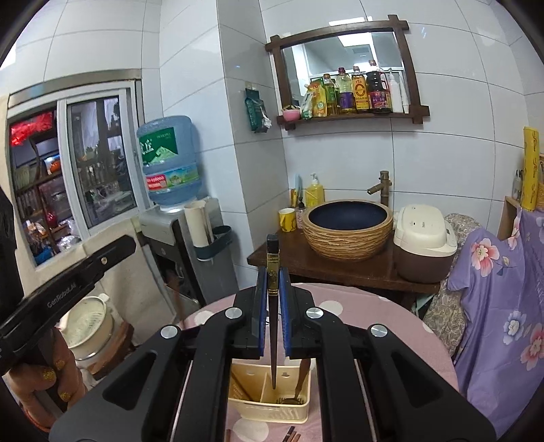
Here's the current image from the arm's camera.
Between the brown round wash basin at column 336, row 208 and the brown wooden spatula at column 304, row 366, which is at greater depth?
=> the brown round wash basin
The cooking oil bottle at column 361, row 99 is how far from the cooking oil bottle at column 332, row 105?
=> 6 inches
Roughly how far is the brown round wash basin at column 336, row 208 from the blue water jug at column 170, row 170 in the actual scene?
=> 30 inches
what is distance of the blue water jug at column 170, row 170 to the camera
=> 30 inches
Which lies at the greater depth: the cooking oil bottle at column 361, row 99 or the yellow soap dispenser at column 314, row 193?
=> the yellow soap dispenser
